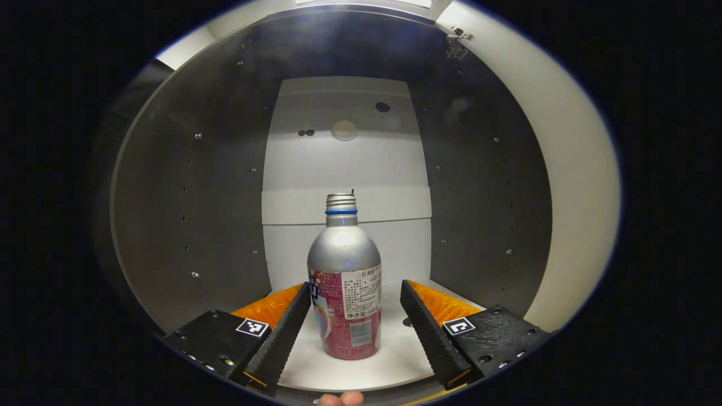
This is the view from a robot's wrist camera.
(1) Does the surface at column 379, row 194 fall at a range of less than 71 cm from the camera? Write 1 for yes and 0 for no.
Solution: 1
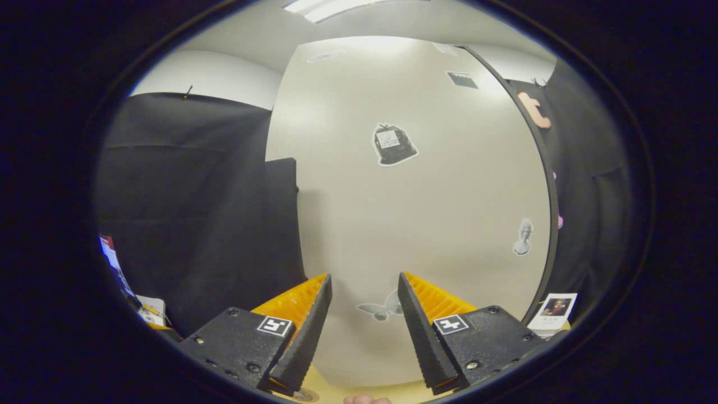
(2) Does the surface at column 437, row 324 fall at a range of less than 3.2 cm from the camera? Write 1 for yes and 0 for no.
Solution: 0
